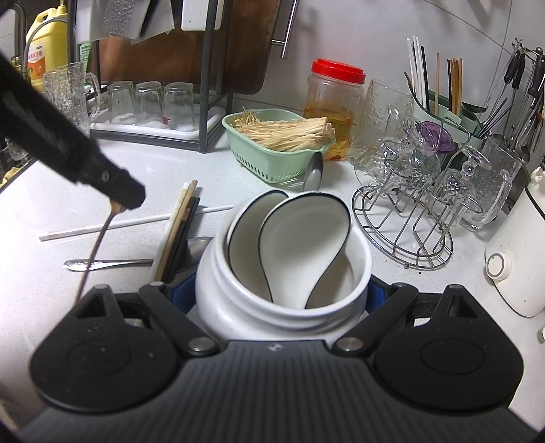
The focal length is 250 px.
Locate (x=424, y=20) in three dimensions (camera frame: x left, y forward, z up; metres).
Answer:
(-0.280, 0.312, 0.355)

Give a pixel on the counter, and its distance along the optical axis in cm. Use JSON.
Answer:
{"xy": [127, 159], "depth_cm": 34.4}

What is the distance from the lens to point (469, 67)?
0.339m

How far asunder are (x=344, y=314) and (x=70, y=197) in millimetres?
357

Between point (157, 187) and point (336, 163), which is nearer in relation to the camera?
point (157, 187)

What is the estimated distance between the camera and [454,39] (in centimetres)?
31.4

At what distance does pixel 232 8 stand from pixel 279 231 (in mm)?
429

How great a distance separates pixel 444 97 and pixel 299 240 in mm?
490

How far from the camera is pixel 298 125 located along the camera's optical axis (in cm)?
32.6

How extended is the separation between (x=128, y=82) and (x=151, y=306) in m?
0.494

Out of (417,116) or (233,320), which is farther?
(417,116)

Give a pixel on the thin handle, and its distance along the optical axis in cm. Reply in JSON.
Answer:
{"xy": [94, 252], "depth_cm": 20.5}

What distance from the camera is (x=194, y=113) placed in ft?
1.363

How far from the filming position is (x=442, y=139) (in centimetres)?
26.6

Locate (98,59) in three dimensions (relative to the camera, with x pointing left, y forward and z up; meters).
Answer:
(0.361, 0.351, 0.305)

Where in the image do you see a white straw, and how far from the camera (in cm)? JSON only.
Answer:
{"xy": [136, 223], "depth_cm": 25.4}

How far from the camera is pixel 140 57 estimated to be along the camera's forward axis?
1.231 feet

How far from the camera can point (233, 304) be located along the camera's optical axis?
0.253 feet

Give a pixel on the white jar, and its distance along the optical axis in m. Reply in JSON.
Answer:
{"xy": [259, 307], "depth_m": 0.072}

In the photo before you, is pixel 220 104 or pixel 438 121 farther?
pixel 220 104

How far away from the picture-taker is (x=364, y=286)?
3.27 inches

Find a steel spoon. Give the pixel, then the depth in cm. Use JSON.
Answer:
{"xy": [109, 263], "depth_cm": 20.8}
